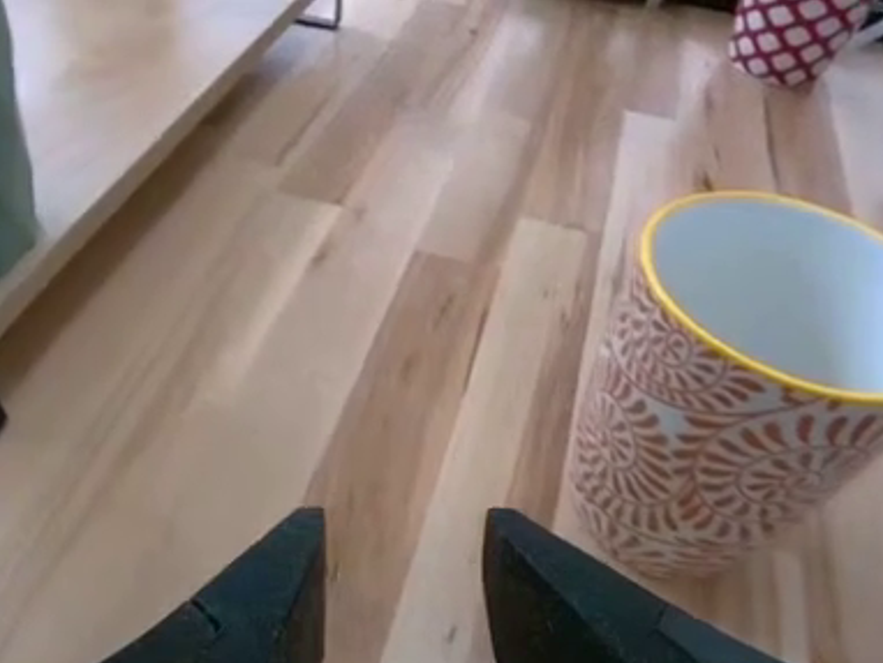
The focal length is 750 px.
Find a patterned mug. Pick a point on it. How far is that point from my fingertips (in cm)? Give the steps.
Where the fingertips would meet: at (416, 544), depth ≈ 11.0 cm
Patterned mug: at (796, 345), depth ≈ 23.8 cm
Forward = object depth − fingertip depth = 23.8 − 11.0 = 12.8 cm
Right of the fingertips ≈ 13.4 cm
Down from the fingertips ≈ -4.1 cm
Total distance = √(forward² + right² + down²) = √(12.8² + 13.4² + (-4.1)²) = 19.0 cm
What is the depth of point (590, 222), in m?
0.394
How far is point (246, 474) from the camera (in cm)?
27.5
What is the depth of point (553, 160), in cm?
43.2
